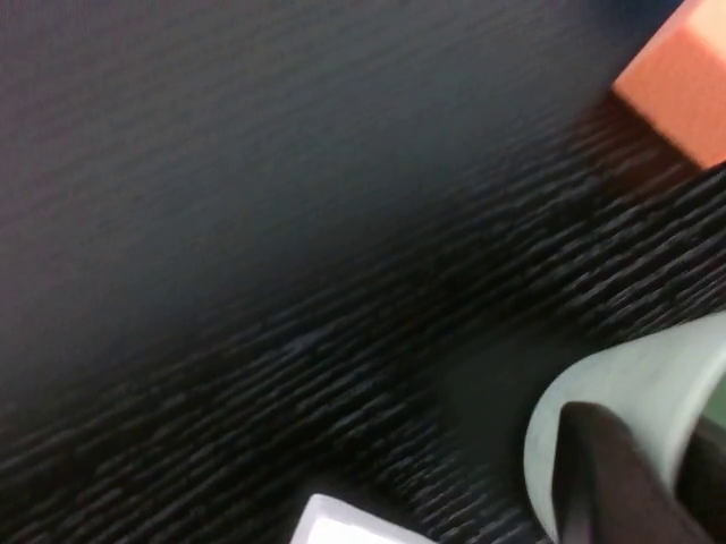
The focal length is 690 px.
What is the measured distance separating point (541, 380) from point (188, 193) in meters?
0.12

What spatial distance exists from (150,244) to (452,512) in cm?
11.4

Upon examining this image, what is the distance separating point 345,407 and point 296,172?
0.233 ft

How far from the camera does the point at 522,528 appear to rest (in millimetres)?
194

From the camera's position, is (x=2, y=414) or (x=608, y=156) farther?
(x=608, y=156)

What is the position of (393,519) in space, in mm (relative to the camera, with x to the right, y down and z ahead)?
(7, 64, 185)

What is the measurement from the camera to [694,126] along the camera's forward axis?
0.20 meters

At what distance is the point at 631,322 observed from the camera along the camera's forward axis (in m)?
0.21

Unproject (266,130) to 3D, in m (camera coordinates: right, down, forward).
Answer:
(-0.030, -0.045, 0.208)

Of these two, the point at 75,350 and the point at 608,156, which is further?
the point at 608,156

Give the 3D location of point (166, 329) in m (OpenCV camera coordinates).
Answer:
(-0.056, 0.014, 0.195)

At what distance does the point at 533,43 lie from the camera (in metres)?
0.22

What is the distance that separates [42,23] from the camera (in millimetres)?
206

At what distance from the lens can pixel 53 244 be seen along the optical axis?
7.70 inches

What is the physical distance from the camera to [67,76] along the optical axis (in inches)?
8.04

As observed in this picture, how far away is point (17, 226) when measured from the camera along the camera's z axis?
19.5 centimetres

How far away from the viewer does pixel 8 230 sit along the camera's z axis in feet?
0.64

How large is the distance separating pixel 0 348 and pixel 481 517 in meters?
0.14

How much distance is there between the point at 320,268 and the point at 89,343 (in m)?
0.07

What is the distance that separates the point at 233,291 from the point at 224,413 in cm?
3.4
